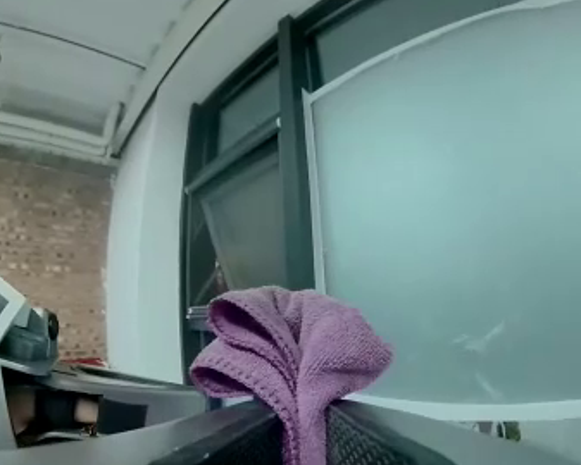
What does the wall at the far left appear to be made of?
Brick.
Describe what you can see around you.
A purple cloth is pinched between the dark jaws of my gripper, in front of a large, pale frosted panel with a white border. Behind it are dark-framed windows, one of which seems to be tilted open. To the left are a white wall or column, a brick wall and some equipment, with a white ceiling above.
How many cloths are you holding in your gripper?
Just one.
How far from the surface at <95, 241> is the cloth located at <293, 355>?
271.4 cm.
